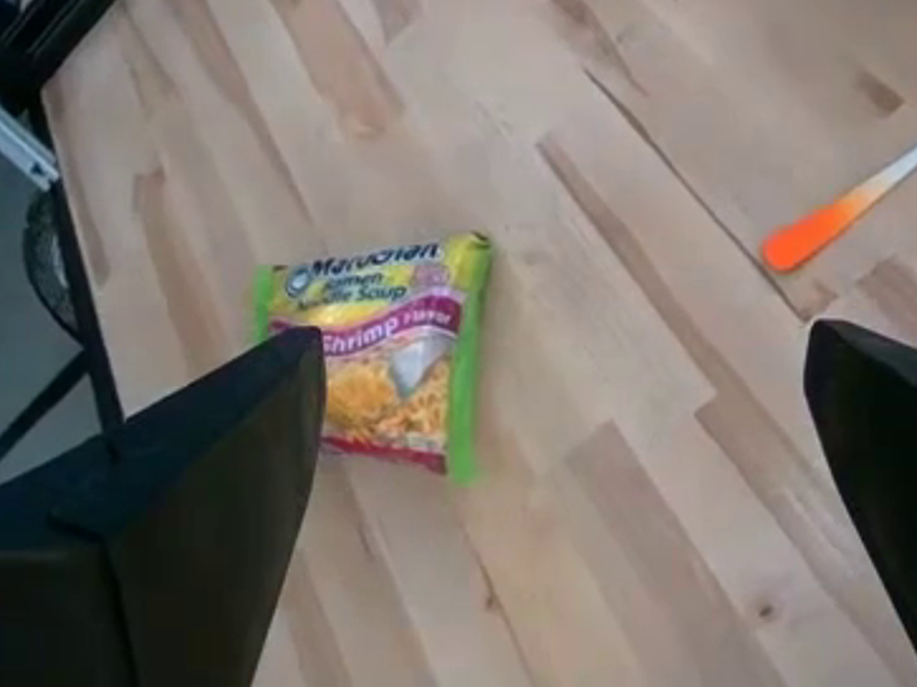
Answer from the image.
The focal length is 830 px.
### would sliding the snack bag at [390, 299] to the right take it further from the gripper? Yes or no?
no

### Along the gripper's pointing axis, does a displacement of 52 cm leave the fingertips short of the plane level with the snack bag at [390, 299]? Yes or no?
no

